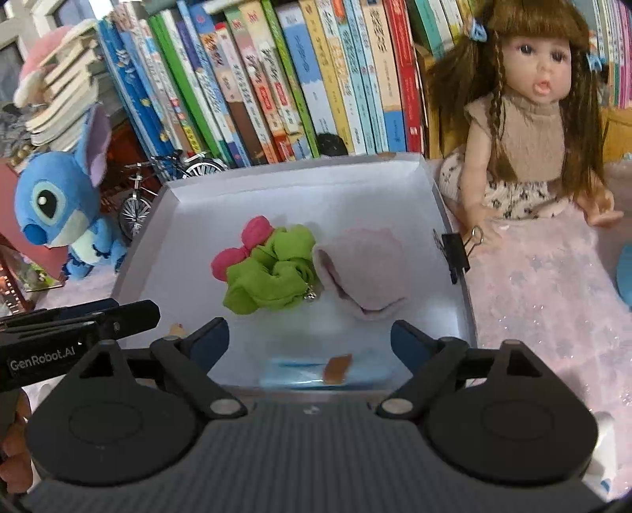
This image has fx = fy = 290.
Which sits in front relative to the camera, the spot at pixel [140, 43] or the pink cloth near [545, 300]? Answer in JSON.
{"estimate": "pink cloth near [545, 300]"}

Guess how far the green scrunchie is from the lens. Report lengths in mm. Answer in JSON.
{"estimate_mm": 202}

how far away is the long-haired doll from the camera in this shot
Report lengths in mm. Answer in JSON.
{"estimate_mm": 180}

